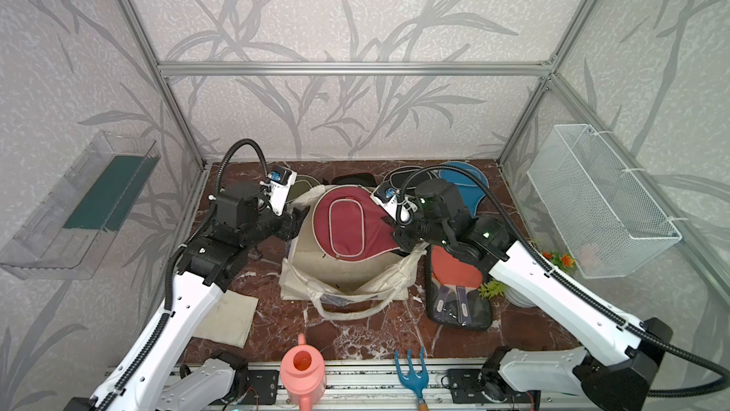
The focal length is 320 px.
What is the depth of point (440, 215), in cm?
54.0
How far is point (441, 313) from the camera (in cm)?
84.4
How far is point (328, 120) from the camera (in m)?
1.142
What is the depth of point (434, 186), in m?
0.545
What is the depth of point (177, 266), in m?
0.475
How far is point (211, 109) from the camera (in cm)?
109.0
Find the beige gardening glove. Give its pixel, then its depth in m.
(235, 312), 0.866 m
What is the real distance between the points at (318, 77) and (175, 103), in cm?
47.9
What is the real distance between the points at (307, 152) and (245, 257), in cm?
75.5
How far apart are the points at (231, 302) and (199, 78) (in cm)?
69.3
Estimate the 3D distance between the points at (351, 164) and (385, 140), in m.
0.162
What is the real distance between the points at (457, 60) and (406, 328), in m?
0.795
